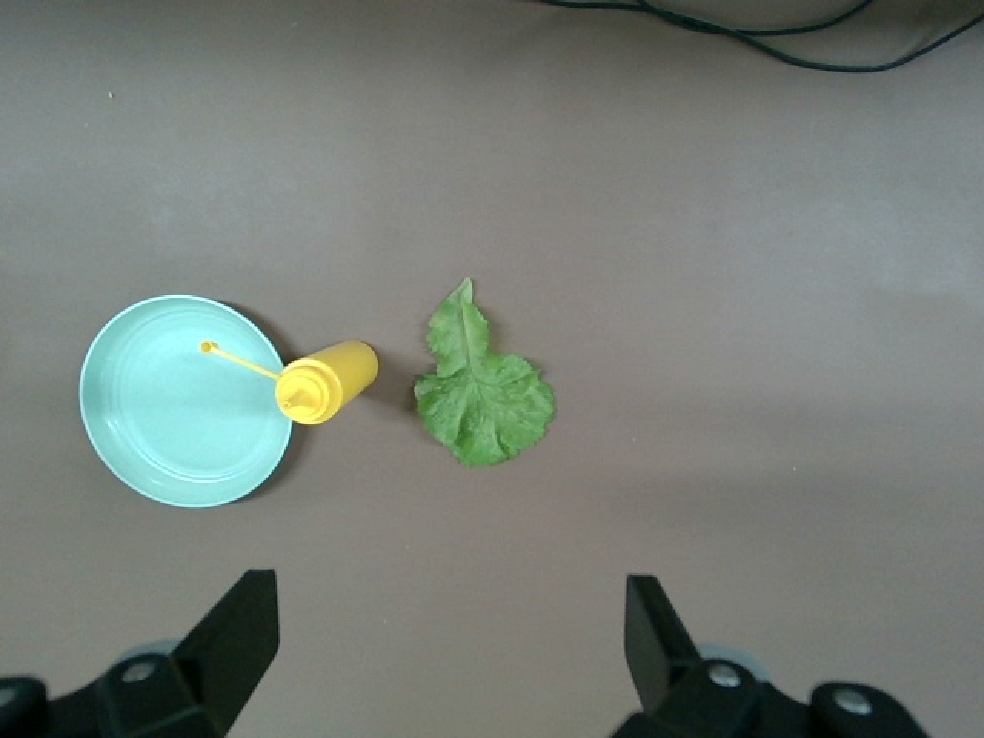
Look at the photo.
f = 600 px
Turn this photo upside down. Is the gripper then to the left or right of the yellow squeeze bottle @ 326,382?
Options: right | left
left
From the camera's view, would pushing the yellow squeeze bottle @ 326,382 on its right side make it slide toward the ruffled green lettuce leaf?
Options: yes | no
no
